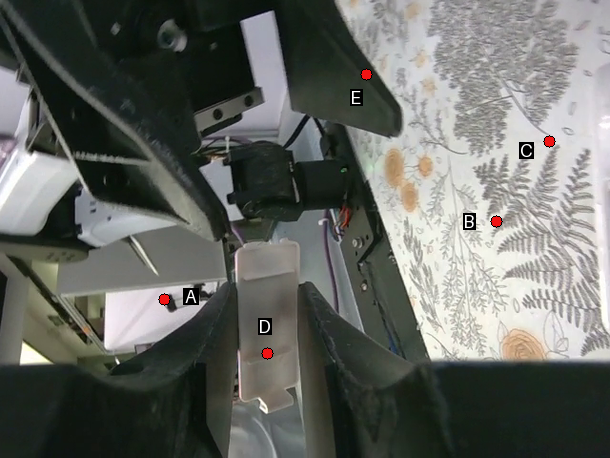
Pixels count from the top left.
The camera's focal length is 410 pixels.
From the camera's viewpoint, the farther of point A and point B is point A.
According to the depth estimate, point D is 5.6 inches from the camera.
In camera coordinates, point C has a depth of 10.0 inches.
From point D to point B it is 8.7 inches.
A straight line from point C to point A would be 124.1 inches long.
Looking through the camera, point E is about 6.9 inches away.
